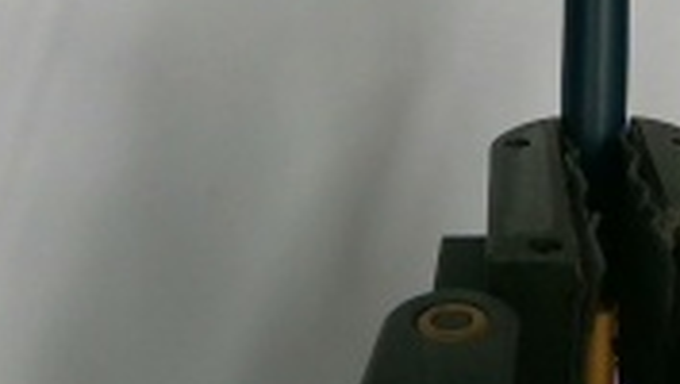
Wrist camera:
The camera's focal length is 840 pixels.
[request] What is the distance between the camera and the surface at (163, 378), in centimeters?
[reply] 19.2
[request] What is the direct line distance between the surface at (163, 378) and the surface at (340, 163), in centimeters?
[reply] 6.0
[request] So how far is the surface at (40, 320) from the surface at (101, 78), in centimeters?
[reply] 5.4
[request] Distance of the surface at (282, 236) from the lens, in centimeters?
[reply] 18.6
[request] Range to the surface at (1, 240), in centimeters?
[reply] 19.8
